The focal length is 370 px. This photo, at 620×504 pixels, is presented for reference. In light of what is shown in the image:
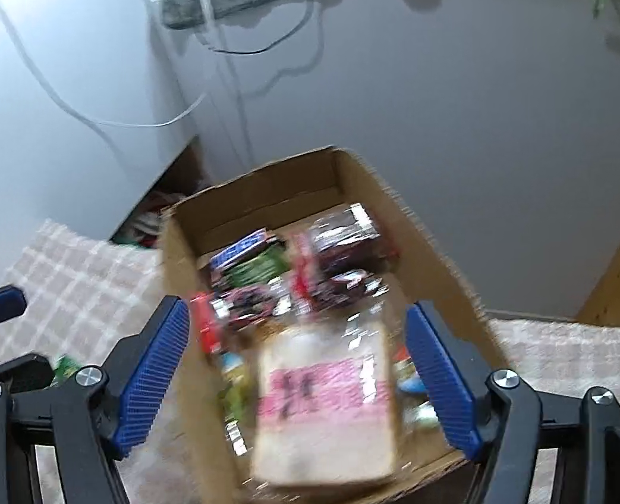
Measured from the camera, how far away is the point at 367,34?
1.567 ft

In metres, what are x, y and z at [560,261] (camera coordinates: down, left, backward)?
(0.038, -0.559, -0.681)

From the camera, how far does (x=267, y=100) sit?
2.081ft

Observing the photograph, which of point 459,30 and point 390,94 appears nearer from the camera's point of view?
point 459,30

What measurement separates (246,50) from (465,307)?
0.565 meters

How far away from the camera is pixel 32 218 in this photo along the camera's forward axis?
17.08 inches

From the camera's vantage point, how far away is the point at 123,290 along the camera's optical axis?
328 mm

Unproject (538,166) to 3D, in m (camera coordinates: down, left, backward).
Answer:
(-0.136, -0.401, -0.535)

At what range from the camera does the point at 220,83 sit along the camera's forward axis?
0.636m

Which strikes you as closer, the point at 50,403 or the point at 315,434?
the point at 50,403

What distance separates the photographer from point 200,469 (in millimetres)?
159

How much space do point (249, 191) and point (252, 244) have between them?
0.049m

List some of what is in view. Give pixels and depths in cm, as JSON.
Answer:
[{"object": "box", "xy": [189, 383], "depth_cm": 20.7}]

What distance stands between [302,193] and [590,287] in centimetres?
80.5

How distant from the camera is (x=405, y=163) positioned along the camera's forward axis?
639mm

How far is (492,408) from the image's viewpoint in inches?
2.85

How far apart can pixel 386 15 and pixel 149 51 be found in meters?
0.442

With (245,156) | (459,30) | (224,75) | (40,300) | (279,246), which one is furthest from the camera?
(245,156)
